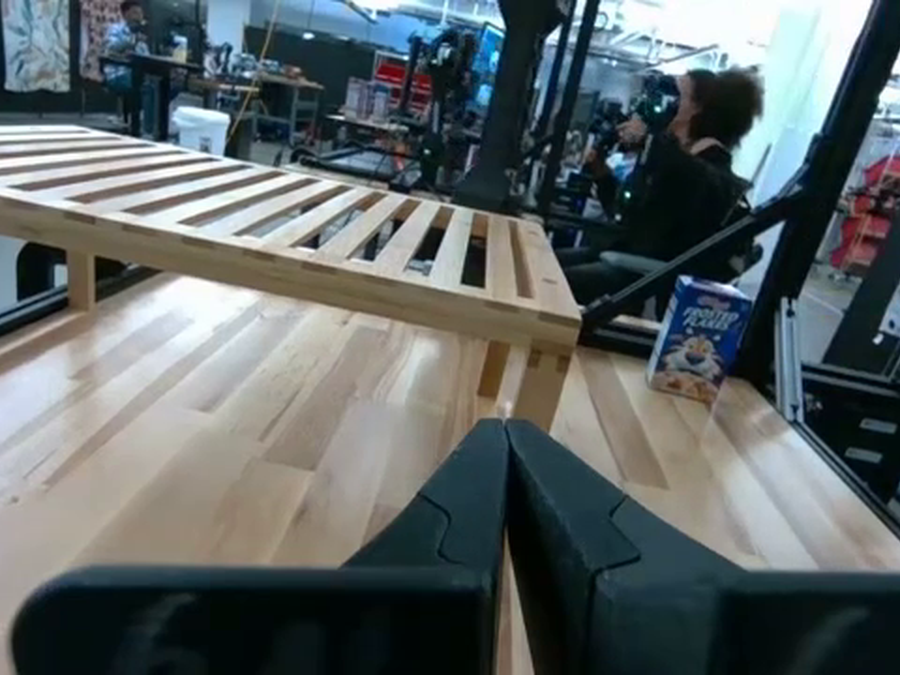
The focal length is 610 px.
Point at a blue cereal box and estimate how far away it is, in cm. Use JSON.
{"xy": [705, 317], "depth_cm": 63.9}
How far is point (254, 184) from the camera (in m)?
0.411
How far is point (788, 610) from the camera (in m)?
0.035
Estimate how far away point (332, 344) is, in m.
0.613
